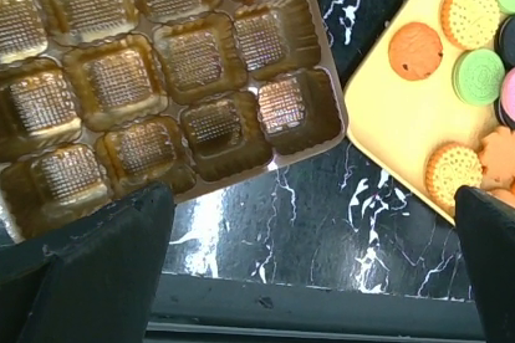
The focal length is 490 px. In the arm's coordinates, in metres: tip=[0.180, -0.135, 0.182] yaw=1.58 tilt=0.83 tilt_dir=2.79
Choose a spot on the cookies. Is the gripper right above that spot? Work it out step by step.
Cookies: pixel (477, 77)
Spot straight below the gripper: (224, 140)
Error right in the picture ~ 0.190 m
Error up in the picture ~ 0.042 m
Picture right, in the arm's axes = (cos(yaw), sin(yaw)) = (cos(1.58), sin(1.58)) = (-0.009, 1.000)
Picture up, in the arm's axes = (-sin(yaw), cos(yaw)) = (-1.000, -0.009)
Move = error right * picture right + error up * picture up = 0.190 * (-0.009, 1.000) + 0.042 * (-1.000, -0.009) = (-0.044, 0.190) m
Target = tip + move = (0.180, -0.135) + (-0.044, 0.190) = (0.136, 0.055) m
Length of the move = sqrt((-0.044)**2 + 0.190**2) = 0.195 m
Lined up (within 0.02 m)? 0.195 >= 0.02, so no
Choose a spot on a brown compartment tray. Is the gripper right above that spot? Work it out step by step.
Brown compartment tray: pixel (35, 105)
Spot straight below the gripper: (224, 140)
Error right in the picture ~ -0.103 m
Error up in the picture ~ 0.021 m
Picture right, in the arm's axes = (cos(yaw), sin(yaw)) = (cos(1.58), sin(1.58)) = (-0.009, 1.000)
Picture up, in the arm's axes = (-sin(yaw), cos(yaw)) = (-1.000, -0.009)
Move = error right * picture right + error up * picture up = -0.103 * (-0.009, 1.000) + 0.021 * (-1.000, -0.009) = (-0.020, -0.103) m
Target = tip + move = (0.180, -0.135) + (-0.020, -0.103) = (0.160, -0.238) m
Length of the move = sqrt((-0.020)**2 + (-0.103)**2) = 0.105 m
Lined up (within 0.02 m)? 0.105 >= 0.02, so no
